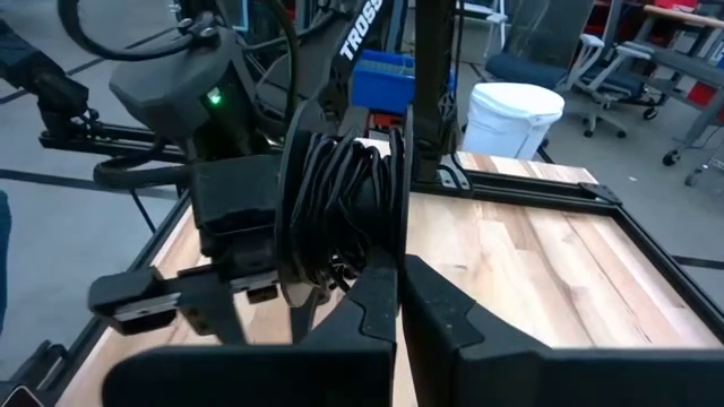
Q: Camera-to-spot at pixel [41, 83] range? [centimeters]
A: 52.9
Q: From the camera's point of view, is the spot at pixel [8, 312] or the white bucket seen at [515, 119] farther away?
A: white bucket seen at [515, 119]
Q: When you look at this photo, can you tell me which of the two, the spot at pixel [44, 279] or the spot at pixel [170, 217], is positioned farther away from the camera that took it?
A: spot at pixel [44, 279]
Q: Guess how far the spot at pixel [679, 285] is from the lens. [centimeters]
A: 52.8
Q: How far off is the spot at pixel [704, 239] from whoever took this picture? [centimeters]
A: 208.8
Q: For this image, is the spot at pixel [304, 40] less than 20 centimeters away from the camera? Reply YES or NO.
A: NO.
